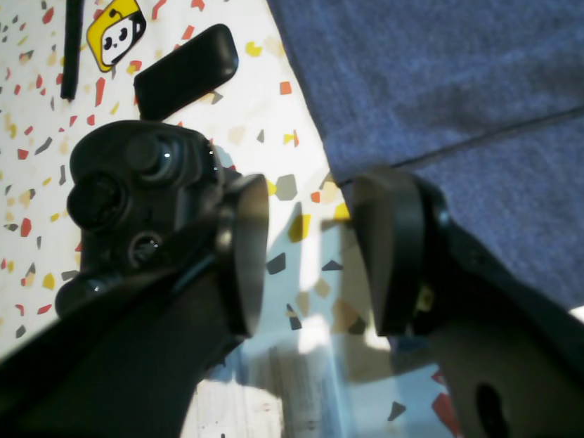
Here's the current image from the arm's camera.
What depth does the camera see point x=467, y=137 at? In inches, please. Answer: 6 in or so.
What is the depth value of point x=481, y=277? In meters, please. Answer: Around 0.07 m.
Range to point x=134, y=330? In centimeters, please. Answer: Close to 7 cm.
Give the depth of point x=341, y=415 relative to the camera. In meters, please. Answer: Close to 0.16 m.
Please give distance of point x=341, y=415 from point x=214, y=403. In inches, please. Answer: I'd say 3 in.
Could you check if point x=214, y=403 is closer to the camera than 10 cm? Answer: No.
